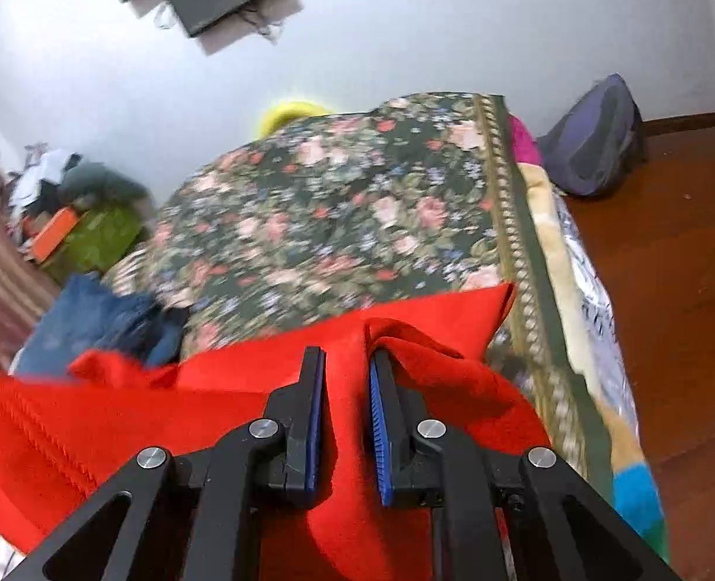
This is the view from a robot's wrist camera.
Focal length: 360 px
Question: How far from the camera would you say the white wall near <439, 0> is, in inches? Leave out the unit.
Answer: 35.1

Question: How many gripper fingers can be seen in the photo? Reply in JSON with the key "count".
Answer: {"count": 2}

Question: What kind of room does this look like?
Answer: A bedroom

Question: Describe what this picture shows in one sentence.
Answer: A black two-fingered gripper holds up red fabric over a bed with a dark floral cover, with a grey bag on the brown floor beside a pale wall.

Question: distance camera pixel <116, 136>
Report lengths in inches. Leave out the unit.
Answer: 51.1

